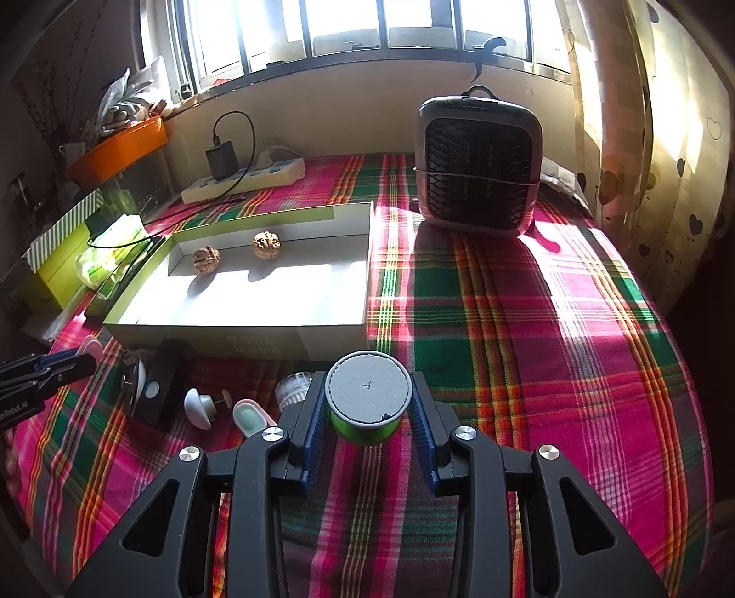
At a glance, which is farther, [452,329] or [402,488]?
[452,329]

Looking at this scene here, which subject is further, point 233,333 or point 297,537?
point 233,333

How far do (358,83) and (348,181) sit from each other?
0.719 feet

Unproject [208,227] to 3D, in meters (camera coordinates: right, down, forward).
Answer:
(-0.174, -0.089, 0.269)

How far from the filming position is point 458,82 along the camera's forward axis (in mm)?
368

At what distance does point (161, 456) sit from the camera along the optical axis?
0.131 metres

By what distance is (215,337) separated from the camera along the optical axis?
0.164 meters

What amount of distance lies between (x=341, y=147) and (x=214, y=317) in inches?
17.24

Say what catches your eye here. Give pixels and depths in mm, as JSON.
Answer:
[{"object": "small heater", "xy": [478, 161], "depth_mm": 203}, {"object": "grey ball-shaped knob", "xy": [200, 407], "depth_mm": 135}, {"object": "black remote-like block", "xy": [161, 387], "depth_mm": 146}, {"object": "pink case", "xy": [251, 416], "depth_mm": 130}, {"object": "open white cardboard box", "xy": [239, 329], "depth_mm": 157}]

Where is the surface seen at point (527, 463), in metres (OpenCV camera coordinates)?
(0.047, 0.045, 0.063)

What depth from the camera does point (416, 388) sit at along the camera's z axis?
10.4cm

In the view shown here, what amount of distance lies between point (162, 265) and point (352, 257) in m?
0.220

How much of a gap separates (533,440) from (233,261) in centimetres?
29.7

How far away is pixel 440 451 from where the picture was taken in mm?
70

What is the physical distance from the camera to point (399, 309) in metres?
0.203

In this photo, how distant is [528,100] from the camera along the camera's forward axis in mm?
356

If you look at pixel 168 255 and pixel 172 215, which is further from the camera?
pixel 172 215

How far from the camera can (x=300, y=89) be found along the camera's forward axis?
41.0cm
